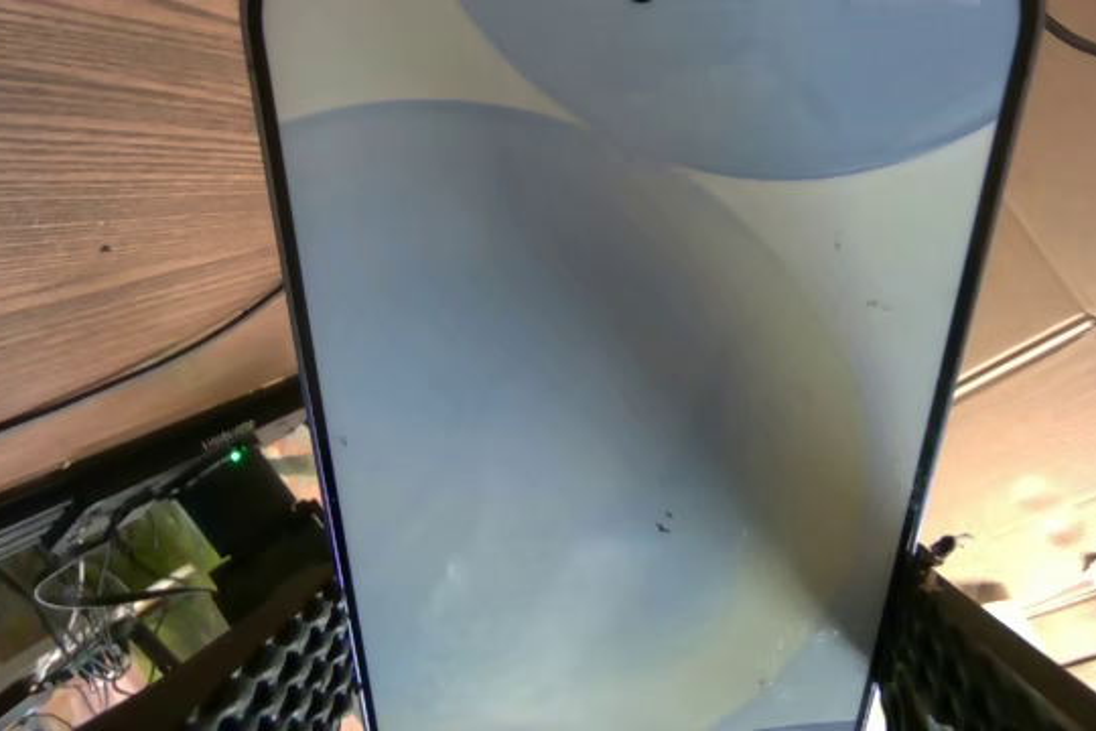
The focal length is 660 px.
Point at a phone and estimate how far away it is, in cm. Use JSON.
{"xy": [638, 204], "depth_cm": 6.8}
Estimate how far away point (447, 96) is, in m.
0.064
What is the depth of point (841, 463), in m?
0.079
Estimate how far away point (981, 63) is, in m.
0.063
